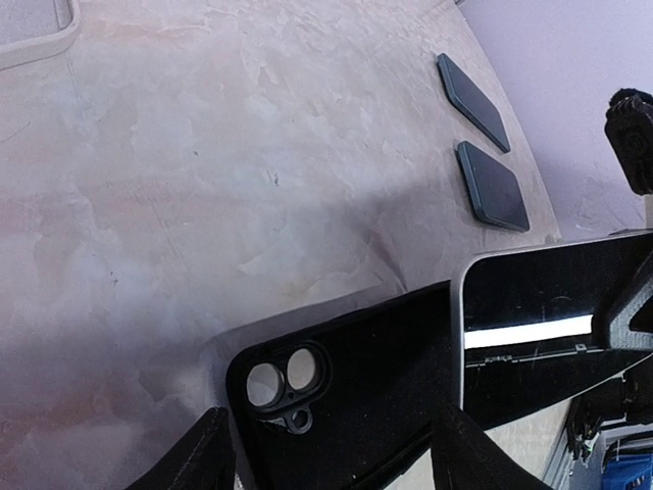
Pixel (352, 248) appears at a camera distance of 0.171 m.
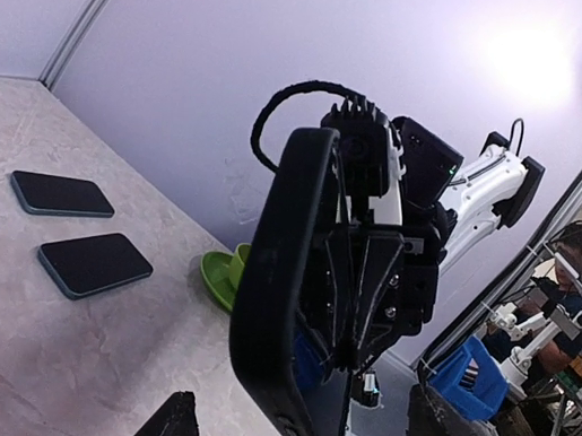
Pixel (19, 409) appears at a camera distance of 0.213 m.
